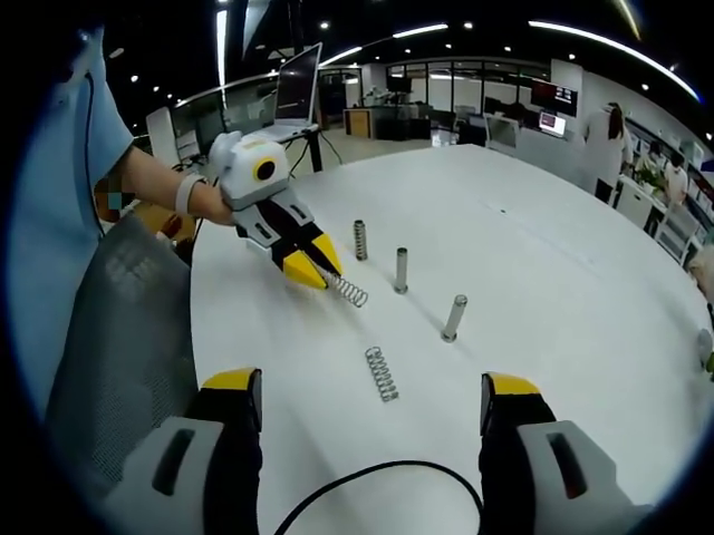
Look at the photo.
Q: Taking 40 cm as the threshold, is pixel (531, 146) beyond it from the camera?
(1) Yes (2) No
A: (1) Yes
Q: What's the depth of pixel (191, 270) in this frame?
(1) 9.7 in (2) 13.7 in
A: (2) 13.7 in
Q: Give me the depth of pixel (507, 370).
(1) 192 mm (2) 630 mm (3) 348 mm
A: (1) 192 mm
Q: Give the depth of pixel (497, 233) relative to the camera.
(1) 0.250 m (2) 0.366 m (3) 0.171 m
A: (2) 0.366 m
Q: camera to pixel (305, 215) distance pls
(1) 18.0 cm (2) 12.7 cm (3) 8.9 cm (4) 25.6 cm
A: (4) 25.6 cm
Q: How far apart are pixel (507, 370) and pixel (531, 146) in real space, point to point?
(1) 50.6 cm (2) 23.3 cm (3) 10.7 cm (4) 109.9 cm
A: (4) 109.9 cm
